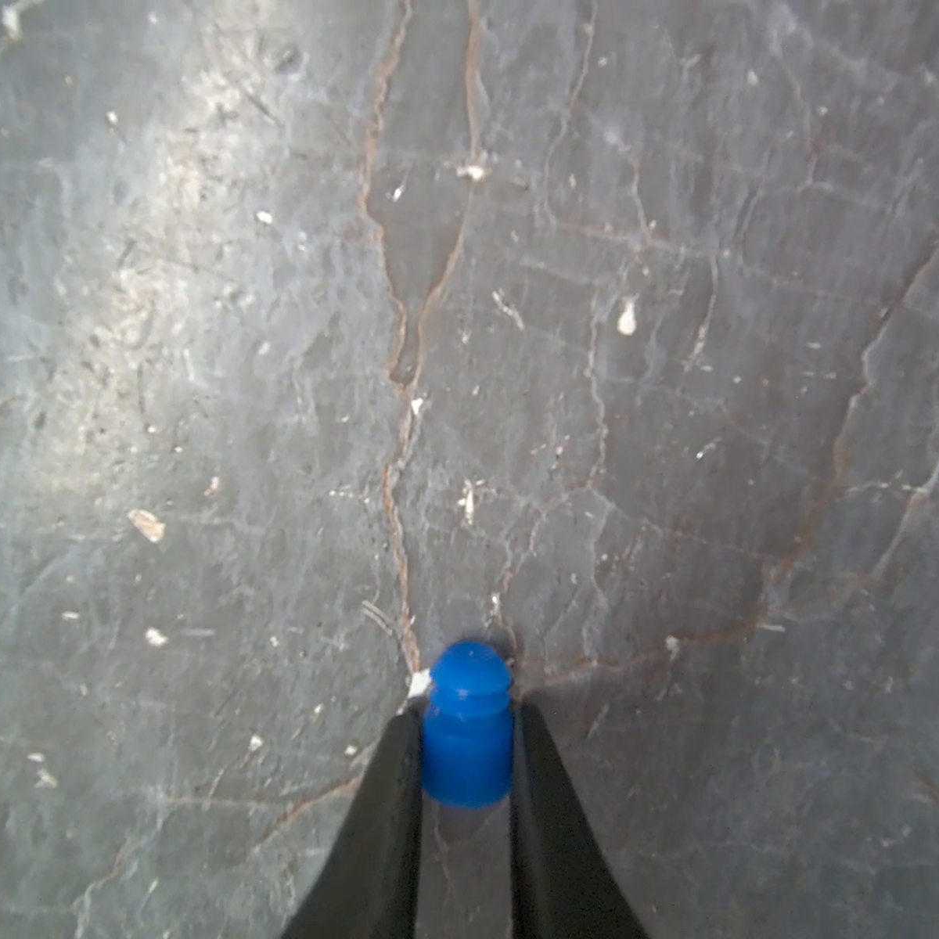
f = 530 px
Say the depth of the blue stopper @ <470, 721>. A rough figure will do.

9 cm

